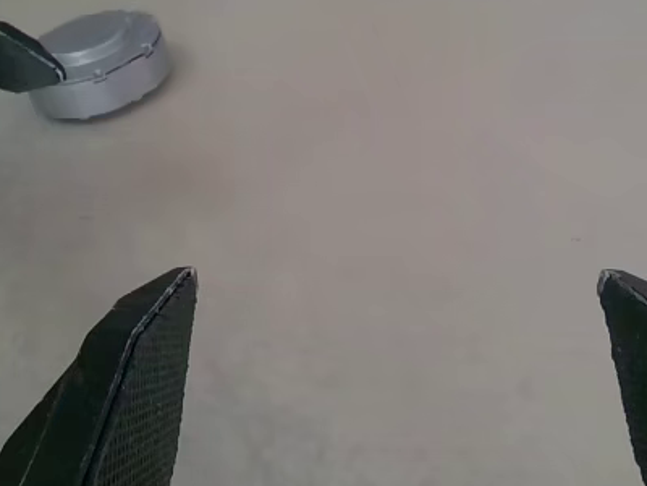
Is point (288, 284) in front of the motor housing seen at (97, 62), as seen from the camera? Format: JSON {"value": true}
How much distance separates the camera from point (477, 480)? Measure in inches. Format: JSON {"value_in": 7.4}
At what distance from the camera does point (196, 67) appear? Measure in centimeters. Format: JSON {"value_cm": 39.9}
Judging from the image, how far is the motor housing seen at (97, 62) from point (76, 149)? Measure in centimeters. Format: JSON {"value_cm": 4.9}
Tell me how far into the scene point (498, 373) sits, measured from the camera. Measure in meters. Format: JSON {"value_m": 0.209}
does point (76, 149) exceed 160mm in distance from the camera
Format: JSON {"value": true}
